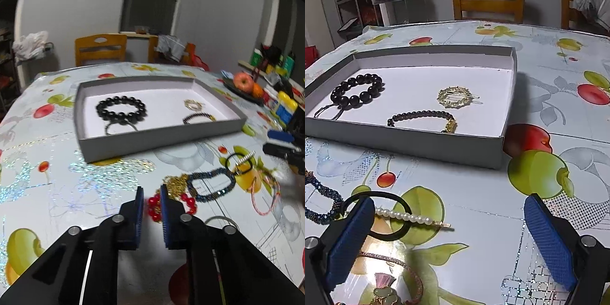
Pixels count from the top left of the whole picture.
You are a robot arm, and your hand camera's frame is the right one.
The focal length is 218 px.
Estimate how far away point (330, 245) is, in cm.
7.0
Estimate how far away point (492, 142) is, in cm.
15.5
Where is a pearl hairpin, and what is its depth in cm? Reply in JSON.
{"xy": [411, 218], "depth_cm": 14.3}
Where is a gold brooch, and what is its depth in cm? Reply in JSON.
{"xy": [455, 97], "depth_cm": 25.9}
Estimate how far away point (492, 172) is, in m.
0.177
